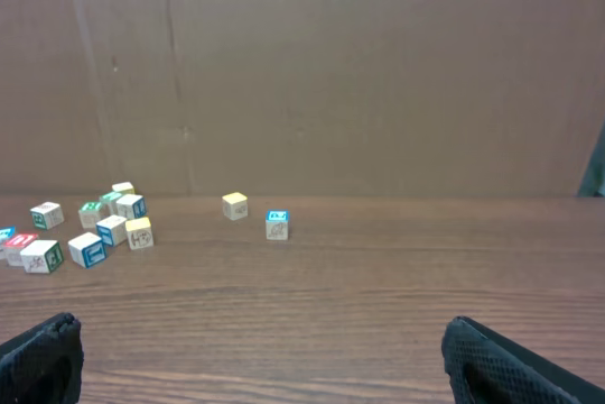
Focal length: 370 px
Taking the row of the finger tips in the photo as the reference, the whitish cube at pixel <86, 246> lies above it.
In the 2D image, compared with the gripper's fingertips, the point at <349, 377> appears lower.
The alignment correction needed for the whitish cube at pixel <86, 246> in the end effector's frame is 0.232 m left and 0.168 m down.
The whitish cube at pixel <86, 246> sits 0.452 m from the camera.
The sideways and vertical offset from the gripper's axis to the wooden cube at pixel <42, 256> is 0.279 m left and 0.171 m down.
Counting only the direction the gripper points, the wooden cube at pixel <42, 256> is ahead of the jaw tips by 0.294 m.
